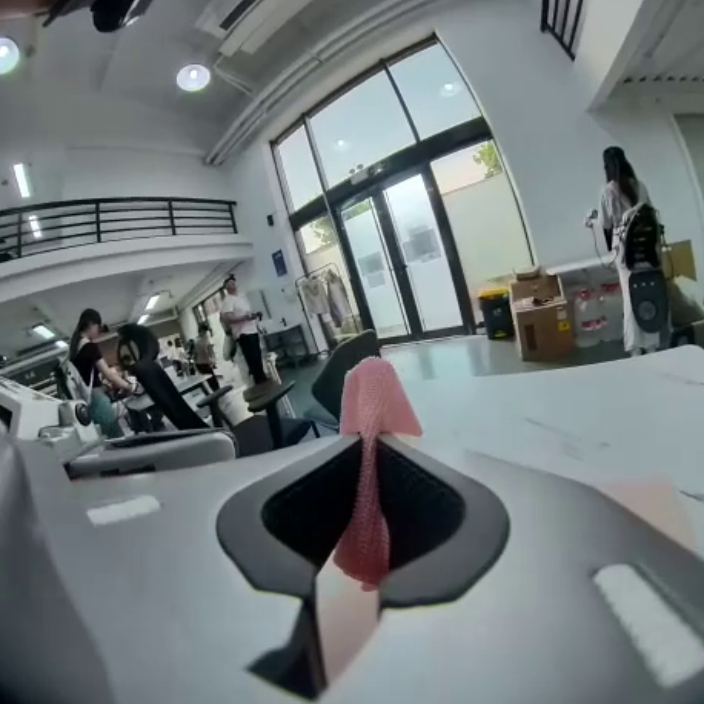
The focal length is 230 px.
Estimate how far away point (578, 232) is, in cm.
185.1
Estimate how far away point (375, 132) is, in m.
2.82
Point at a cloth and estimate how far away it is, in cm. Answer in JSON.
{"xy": [312, 291], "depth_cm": 365.6}
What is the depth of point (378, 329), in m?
3.62
